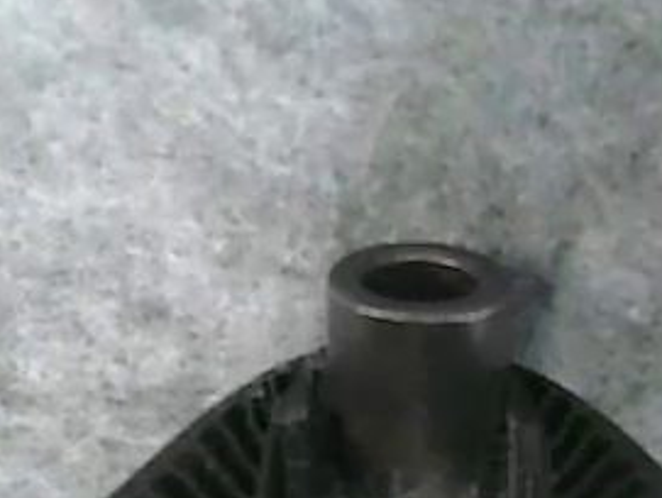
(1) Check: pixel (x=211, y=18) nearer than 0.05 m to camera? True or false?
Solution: false
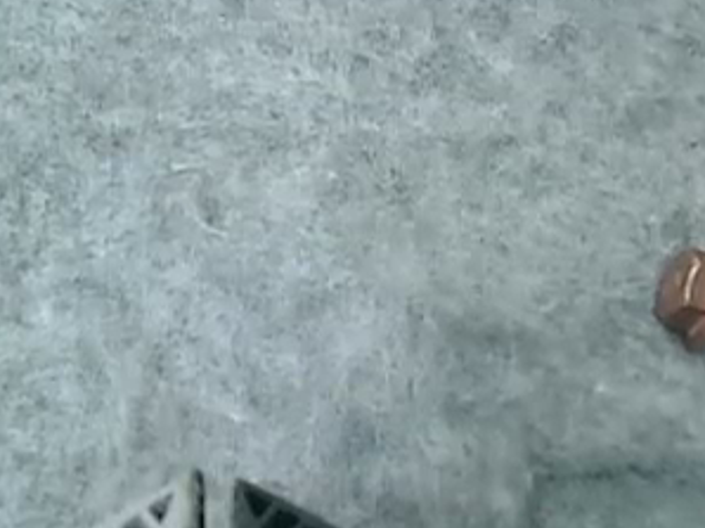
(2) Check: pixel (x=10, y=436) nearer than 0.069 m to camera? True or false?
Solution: false
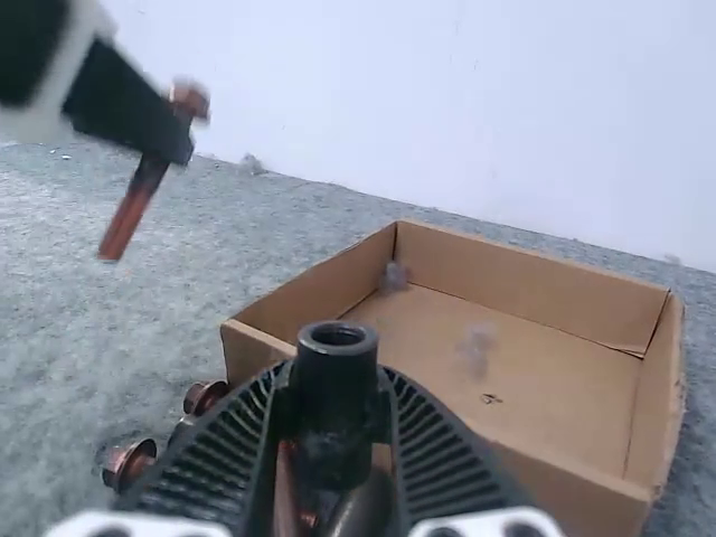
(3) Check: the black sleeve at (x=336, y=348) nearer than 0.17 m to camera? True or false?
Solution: true
